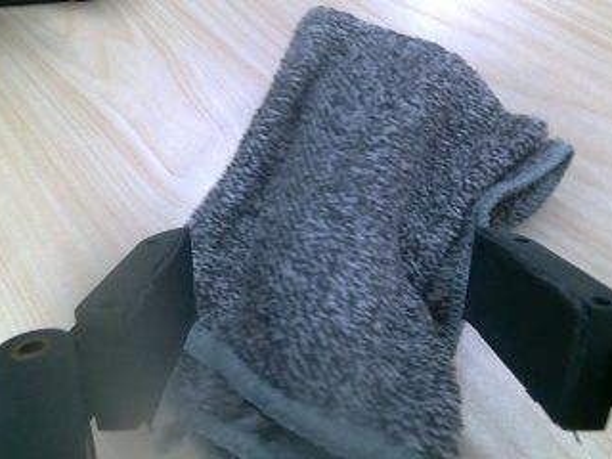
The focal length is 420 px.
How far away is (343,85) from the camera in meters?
0.129

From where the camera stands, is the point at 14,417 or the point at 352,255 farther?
the point at 352,255

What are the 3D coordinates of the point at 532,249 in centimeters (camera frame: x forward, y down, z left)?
(8.3, 0.4, -4.5)

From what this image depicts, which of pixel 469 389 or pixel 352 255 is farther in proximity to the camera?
pixel 469 389

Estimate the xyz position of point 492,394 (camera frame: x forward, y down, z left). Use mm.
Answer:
(124, 49, -55)

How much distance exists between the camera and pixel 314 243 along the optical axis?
101 mm

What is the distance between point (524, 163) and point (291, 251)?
8.2cm

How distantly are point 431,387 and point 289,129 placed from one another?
0.292 ft

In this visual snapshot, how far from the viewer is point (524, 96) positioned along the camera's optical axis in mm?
170

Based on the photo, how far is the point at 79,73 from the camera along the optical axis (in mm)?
196

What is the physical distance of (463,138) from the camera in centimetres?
13.2

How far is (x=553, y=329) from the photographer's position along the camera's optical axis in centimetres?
7.2

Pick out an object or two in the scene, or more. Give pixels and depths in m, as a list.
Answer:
- folded grey towel (368, 142): 0.116 m

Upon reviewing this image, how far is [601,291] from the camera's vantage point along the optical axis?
6.9 centimetres

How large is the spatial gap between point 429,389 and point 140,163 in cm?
14.4

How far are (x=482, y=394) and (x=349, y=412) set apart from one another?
0.061 meters

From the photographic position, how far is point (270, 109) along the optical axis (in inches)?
5.23

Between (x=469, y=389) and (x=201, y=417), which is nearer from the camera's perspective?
(x=201, y=417)
